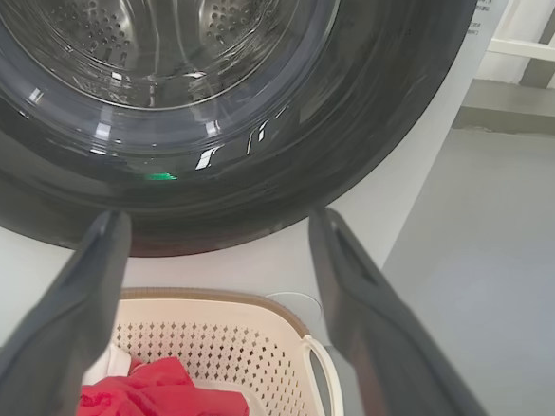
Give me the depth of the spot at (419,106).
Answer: The depth is 36.4 cm.
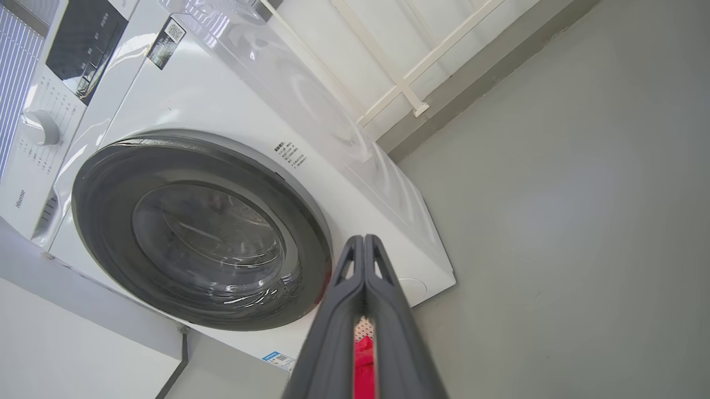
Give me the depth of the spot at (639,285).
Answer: The depth is 38.0 cm.
